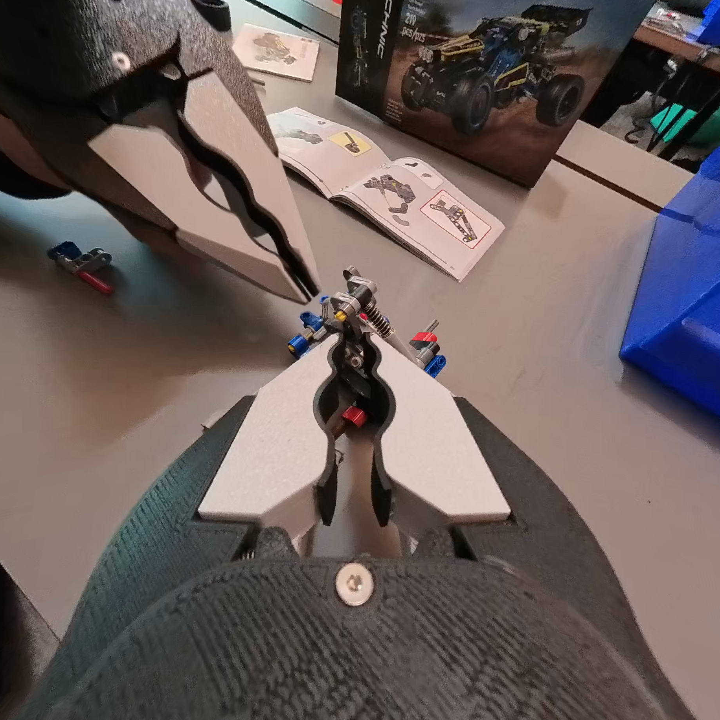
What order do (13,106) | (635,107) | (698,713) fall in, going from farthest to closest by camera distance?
(635,107), (698,713), (13,106)

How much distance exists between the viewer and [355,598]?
54mm

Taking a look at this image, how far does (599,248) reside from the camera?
1.043ft

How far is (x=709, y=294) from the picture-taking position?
0.179 meters

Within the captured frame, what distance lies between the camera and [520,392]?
0.209m

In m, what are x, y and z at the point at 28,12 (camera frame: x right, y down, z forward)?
(-0.115, -0.120, 0.109)

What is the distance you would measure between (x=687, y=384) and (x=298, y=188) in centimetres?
32.9

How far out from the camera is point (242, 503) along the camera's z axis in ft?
0.211

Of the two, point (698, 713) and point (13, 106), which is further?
point (698, 713)

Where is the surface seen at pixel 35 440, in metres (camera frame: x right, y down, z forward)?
(-0.150, 0.037, 0.143)

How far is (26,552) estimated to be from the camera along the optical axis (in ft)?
0.399

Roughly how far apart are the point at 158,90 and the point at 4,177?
0.110 meters

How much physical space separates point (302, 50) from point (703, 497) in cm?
62.7

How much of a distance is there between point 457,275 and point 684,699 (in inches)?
9.95

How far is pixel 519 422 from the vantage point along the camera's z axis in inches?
7.74

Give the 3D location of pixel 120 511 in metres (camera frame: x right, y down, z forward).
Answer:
(-0.105, 0.066, 0.135)

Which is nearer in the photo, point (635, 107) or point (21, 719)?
point (21, 719)

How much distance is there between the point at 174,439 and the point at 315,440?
0.112m

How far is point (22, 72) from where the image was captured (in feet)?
0.356

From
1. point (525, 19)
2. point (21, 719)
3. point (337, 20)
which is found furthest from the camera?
point (337, 20)

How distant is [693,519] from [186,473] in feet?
0.868

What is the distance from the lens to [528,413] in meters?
0.202

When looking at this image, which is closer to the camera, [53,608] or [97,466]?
[53,608]
